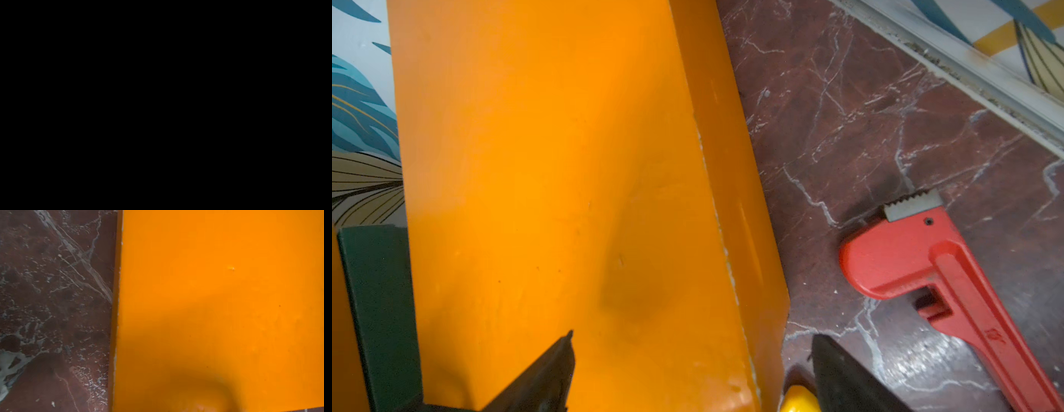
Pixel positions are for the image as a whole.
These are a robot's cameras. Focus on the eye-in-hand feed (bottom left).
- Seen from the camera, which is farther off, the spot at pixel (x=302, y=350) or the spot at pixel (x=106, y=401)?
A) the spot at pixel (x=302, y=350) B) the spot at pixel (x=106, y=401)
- B
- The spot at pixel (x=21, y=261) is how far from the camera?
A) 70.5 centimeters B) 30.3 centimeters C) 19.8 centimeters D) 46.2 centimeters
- C
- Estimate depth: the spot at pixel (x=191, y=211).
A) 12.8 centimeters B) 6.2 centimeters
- A
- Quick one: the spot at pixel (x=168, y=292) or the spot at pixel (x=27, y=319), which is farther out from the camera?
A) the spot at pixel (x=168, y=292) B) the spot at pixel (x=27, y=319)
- B
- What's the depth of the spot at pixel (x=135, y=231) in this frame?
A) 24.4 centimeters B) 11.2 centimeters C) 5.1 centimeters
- B
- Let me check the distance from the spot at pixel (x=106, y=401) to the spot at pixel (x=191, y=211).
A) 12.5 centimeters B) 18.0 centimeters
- B
